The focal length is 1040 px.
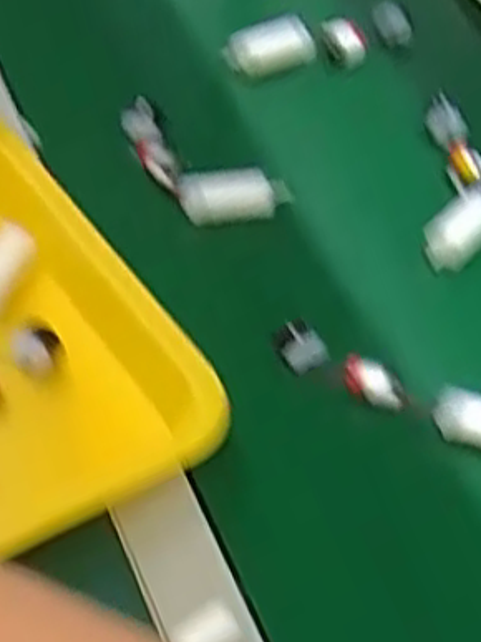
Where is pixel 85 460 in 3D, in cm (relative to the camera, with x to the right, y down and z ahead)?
(-6.8, 6.1, 44.8)

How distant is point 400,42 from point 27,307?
379mm

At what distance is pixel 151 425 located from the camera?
0.459 meters

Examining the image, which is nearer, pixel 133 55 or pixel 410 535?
pixel 410 535

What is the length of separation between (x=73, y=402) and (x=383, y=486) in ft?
0.633

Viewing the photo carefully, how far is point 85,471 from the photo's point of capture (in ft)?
1.458

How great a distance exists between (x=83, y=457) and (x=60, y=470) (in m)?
0.012

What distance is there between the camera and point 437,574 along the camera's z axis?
1.887 ft

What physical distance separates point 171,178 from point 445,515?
0.818ft

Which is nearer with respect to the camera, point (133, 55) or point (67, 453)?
point (67, 453)

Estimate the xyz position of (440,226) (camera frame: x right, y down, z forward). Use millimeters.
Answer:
(117, -54, 627)

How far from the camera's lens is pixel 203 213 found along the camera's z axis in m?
0.615

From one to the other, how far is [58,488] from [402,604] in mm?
233

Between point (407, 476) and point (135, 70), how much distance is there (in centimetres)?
43.1

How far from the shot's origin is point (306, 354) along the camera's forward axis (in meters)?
0.546

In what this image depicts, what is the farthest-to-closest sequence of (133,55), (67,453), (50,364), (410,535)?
(133,55) > (410,535) > (50,364) > (67,453)

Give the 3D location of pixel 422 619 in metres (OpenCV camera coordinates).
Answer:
(0.102, 0.167, 0.573)

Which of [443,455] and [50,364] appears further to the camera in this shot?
[443,455]

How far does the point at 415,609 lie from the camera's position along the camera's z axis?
0.573m

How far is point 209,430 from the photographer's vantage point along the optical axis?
0.464 meters

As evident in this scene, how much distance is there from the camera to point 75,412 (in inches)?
18.65

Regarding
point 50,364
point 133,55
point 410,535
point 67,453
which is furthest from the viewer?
point 133,55

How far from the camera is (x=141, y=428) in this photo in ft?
1.502
